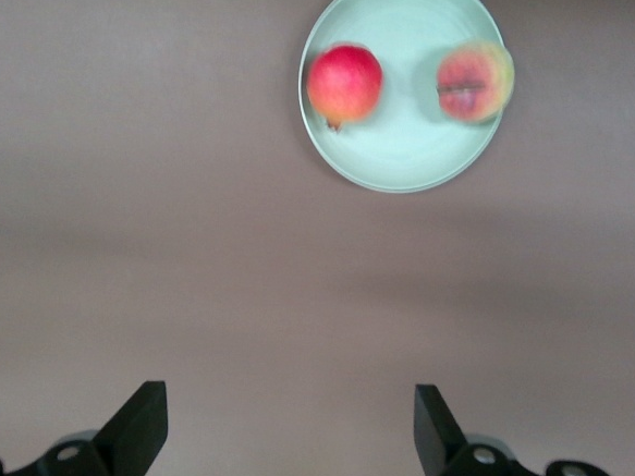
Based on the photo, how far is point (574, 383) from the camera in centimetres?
56.3

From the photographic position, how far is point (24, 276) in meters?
0.564

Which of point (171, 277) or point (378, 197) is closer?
point (378, 197)

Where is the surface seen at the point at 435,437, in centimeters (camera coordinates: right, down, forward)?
(3.3, 5.6, 11.8)

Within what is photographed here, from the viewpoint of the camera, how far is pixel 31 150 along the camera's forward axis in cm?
51.8

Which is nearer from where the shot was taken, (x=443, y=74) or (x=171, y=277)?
(x=443, y=74)

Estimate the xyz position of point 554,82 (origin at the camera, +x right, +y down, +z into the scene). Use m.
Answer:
(0.265, -0.174, 0.464)

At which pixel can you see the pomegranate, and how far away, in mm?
[343,83], 410 mm

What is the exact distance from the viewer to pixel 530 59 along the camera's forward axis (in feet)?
1.509

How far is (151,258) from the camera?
0.548 meters

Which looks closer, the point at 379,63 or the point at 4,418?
the point at 379,63

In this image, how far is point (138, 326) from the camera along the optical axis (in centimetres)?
57.7

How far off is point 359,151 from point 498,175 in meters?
0.167

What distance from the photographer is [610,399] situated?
1.860ft

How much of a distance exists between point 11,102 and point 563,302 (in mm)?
725

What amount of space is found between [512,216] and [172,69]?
437 millimetres

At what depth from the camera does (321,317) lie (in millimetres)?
558

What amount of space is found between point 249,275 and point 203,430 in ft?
0.854
